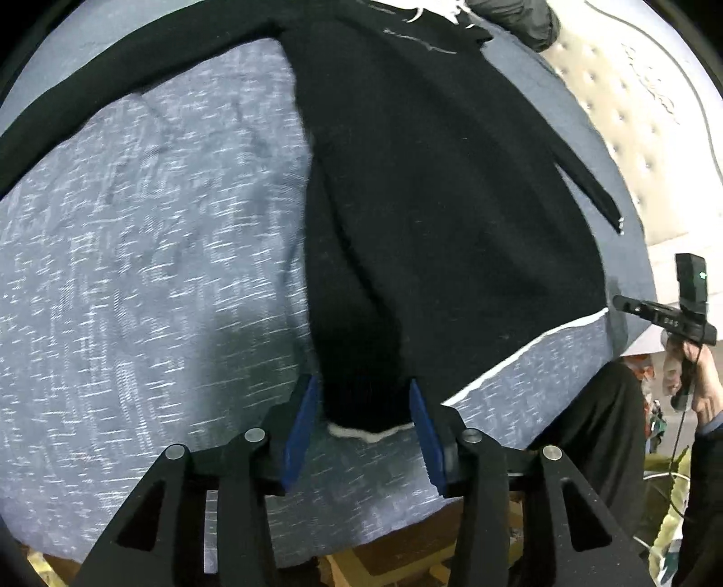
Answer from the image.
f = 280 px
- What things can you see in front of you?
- I can see a black long-sleeved garment on a blue-grey bed, a cream tufted headboard, and a person's hand holding a black device with a cable.
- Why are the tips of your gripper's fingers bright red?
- They aren't red; the tips of my gripper's fingers are blue.
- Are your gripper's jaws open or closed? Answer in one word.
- Open
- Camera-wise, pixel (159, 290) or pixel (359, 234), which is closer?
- Pixel (159, 290)
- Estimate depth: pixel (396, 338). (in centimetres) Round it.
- Around 15 centimeters
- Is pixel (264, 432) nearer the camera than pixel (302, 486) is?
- Yes
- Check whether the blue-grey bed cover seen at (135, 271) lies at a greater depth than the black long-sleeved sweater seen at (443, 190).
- No
